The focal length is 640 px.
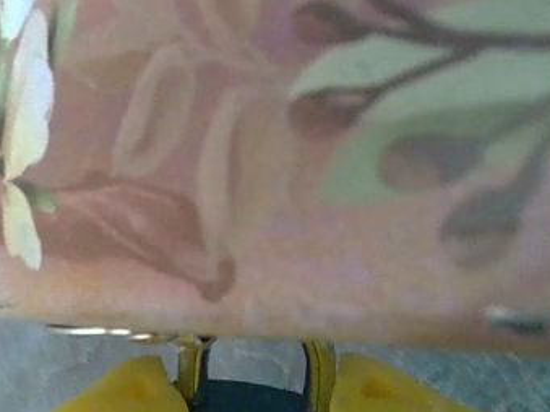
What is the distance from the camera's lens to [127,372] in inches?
3.32

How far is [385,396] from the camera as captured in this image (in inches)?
3.17

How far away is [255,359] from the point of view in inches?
6.96

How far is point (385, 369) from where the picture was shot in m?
0.084

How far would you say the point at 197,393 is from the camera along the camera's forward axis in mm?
85

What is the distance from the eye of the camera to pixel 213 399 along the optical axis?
0.087m

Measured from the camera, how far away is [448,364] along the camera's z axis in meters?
0.132

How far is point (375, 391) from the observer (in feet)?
0.268
